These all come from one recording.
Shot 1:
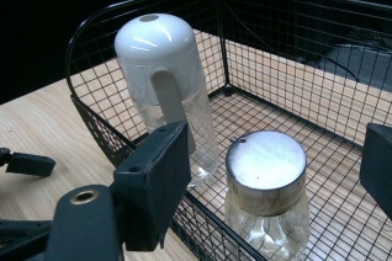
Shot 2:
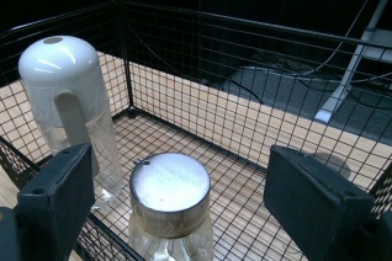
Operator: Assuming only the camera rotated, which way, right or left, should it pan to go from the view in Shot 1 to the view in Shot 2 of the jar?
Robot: right
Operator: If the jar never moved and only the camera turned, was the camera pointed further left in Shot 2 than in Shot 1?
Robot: no
